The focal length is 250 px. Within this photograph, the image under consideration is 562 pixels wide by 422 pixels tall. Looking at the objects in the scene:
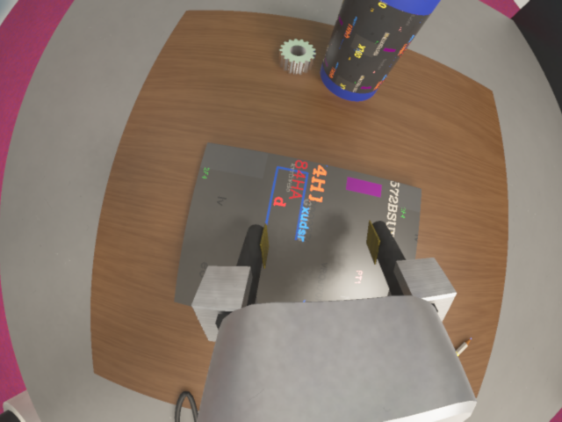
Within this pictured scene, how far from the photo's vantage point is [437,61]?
25.4 centimetres

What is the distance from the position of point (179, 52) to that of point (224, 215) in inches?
7.89

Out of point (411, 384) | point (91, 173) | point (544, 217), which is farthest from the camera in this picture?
point (544, 217)

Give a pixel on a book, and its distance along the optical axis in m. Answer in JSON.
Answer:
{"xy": [299, 225], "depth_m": 0.197}

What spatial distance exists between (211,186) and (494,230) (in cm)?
31.3

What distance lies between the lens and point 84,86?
0.223m

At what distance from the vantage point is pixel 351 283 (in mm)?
193

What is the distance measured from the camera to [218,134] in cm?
21.8

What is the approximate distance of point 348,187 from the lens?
0.669 feet

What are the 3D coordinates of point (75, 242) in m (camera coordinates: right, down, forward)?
(-0.215, 0.032, 0.198)

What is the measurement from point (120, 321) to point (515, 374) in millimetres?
515

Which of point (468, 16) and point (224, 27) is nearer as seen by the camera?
point (224, 27)

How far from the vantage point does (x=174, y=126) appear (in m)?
0.217

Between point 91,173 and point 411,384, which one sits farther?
point 91,173

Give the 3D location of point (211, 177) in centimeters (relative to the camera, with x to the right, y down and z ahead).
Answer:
(-5.8, -2.8, 20.0)

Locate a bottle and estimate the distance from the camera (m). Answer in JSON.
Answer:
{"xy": [370, 43], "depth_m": 0.149}

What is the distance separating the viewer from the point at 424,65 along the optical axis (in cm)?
24.7

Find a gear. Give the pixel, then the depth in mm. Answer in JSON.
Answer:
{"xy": [294, 61], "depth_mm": 214}

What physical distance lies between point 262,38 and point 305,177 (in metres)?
0.177

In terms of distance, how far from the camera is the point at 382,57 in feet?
0.527
